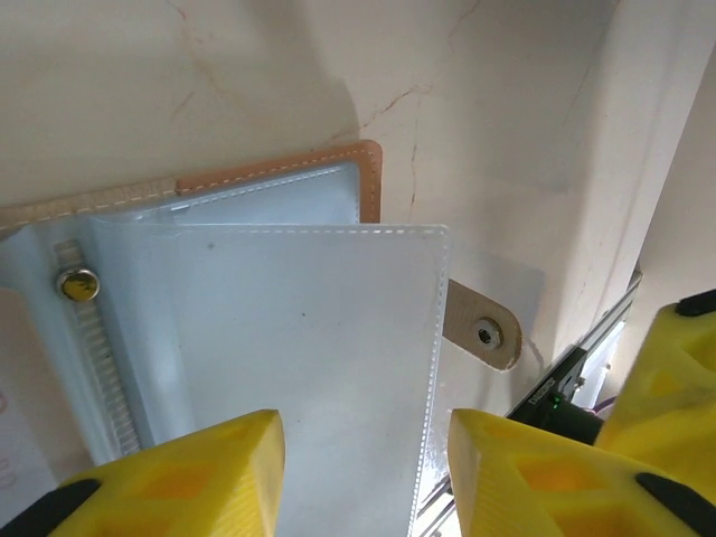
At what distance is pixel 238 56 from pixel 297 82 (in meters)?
0.02

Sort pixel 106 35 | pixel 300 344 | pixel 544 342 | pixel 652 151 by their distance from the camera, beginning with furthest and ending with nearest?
pixel 652 151 → pixel 544 342 → pixel 300 344 → pixel 106 35

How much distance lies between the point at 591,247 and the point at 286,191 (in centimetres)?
30.5

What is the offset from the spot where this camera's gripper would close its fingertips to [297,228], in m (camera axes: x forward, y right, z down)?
(0.010, -0.016, -0.044)

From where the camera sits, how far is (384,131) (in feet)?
0.42

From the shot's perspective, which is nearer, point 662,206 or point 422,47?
point 422,47

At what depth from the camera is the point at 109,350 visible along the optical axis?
8.8 cm

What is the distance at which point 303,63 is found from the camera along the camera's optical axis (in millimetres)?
100

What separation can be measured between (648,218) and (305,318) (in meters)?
0.48

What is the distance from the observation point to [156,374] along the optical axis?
3.82 inches

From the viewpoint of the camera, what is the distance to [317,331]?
118 millimetres

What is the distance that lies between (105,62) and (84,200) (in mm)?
24

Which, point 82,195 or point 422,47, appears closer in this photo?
point 82,195

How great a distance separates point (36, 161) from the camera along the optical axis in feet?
0.23

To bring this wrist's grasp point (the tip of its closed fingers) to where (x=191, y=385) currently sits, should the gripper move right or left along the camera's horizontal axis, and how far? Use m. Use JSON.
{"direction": "left", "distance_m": 0.042}

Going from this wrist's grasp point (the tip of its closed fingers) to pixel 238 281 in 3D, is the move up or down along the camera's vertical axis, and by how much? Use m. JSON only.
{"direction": "up", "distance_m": 0.032}

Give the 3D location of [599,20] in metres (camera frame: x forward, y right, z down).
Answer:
(0.207, 0.115, -0.118)

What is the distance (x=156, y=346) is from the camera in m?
0.10

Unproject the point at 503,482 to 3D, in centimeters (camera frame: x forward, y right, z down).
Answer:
(6.2, 2.1, 3.1)

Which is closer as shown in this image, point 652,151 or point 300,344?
point 300,344

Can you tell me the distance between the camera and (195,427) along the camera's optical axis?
111mm

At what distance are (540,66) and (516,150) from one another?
0.04 meters

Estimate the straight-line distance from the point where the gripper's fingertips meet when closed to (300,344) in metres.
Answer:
0.03

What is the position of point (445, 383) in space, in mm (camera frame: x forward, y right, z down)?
(223, 44, 59)

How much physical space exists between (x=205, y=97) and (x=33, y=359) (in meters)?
0.06

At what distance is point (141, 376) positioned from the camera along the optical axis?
95 mm

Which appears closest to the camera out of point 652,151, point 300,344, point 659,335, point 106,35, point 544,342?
point 106,35
